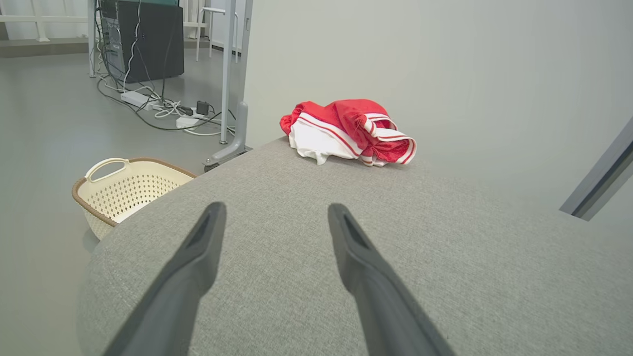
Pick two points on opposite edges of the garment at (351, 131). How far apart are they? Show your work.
True size ≈ 20.3 cm
Edges: (282, 130), (403, 133)
Apparent size = √((403 − 282)² + (133 − 130)²) = 121 px
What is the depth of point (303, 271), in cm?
24.1
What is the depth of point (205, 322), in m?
0.199
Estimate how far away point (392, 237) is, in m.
0.285
